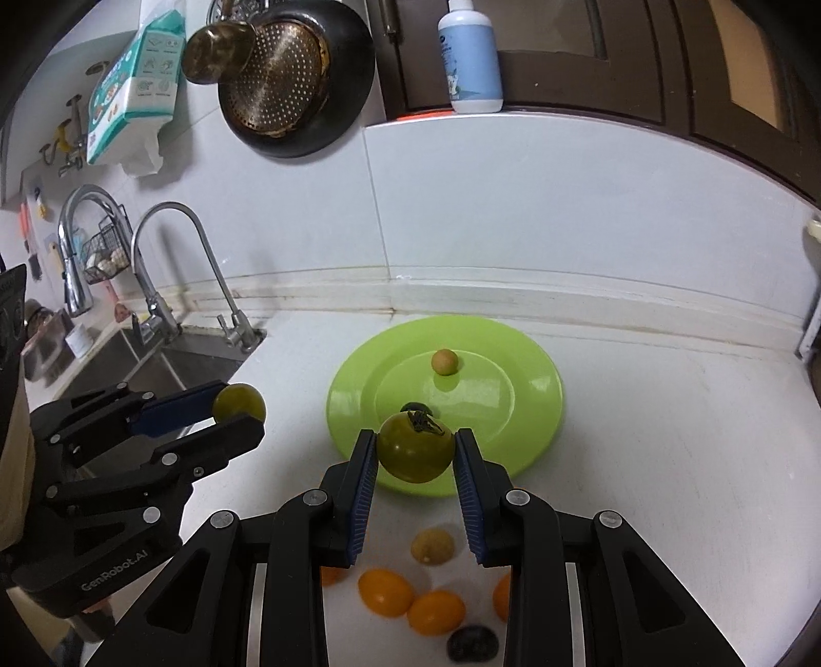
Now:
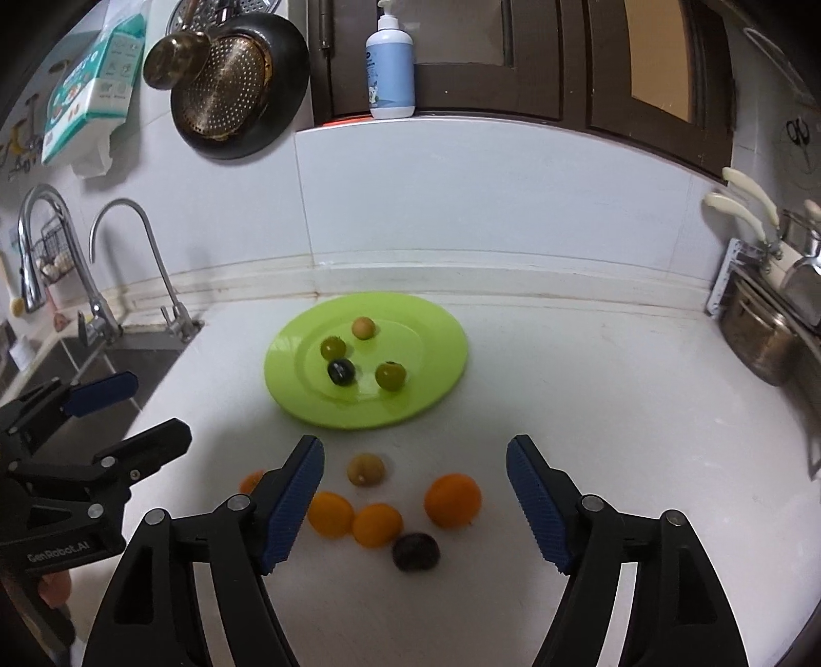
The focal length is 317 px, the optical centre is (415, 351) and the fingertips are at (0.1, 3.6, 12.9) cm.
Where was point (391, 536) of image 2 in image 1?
[450, 627]
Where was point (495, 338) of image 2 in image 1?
[589, 381]
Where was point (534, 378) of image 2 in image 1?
[631, 438]
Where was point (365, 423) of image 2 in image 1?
[439, 489]
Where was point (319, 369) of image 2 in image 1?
[390, 406]
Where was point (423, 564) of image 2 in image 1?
[478, 658]
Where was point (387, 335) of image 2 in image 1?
[471, 372]
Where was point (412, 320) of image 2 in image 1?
[499, 355]
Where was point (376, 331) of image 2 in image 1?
[459, 366]
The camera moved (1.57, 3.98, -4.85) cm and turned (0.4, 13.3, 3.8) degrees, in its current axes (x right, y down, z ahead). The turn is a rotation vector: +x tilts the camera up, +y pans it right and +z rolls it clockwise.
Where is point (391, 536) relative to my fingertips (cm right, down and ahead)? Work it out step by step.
Same point in image 1: (450, 627)
Lens distortion: too large to triangulate
Depth by eye ~ 18.3 cm
Right of the camera ~ -1.5 cm
Down from the camera ~ 12.2 cm
Offset = (right, down, depth) - fingertips = (-1.5, 12.2, 18.3) - (0.1, 3.6, 12.9) = (-1.6, 8.6, 5.4) cm
Between the fingers? no
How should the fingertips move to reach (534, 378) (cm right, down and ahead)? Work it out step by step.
Same point in image 1: (631, 438)
Lens distortion: too large to triangulate
Depth by eye ~ 31.7 cm
Right of the camera ~ 12.6 cm
Down from the camera ~ 2.8 cm
Offset = (right, down, depth) - fingertips = (12.6, 2.8, 31.7) - (0.1, 3.6, 12.9) = (12.5, -0.8, 18.8) cm
Between the fingers? no
